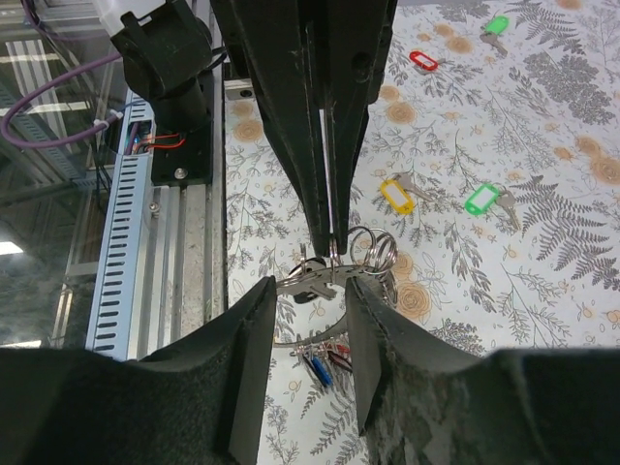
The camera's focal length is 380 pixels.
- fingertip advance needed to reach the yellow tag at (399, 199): 23.1 cm
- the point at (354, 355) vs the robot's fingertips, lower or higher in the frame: Lower
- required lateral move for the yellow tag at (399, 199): Right
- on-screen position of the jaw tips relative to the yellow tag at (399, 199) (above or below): Below
